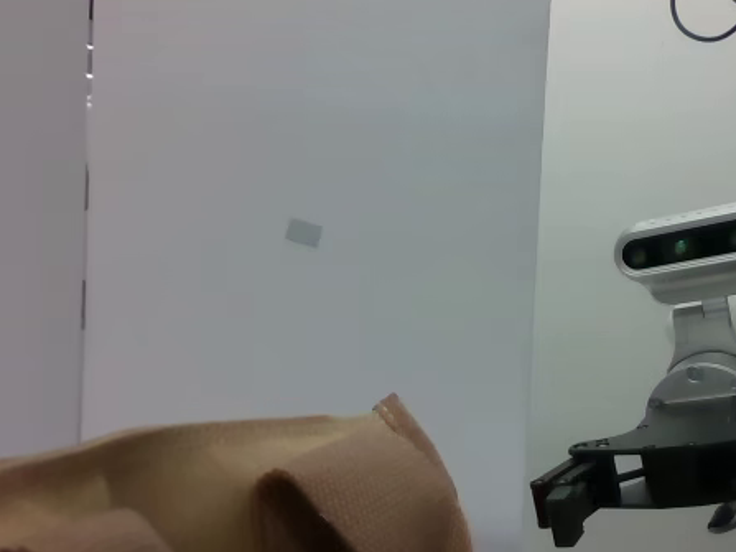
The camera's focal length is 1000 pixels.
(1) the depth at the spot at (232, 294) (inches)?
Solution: The spot at (232, 294) sits about 35.7 in away.
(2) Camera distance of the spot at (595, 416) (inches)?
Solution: I'd say 99.8 in.
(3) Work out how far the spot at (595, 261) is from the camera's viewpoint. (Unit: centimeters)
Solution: Depth: 252.8 cm.
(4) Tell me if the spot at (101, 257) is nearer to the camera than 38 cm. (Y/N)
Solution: N
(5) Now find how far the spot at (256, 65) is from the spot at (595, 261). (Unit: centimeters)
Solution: Best guess: 177.1 cm.
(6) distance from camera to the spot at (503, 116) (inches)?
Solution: 33.5 in.
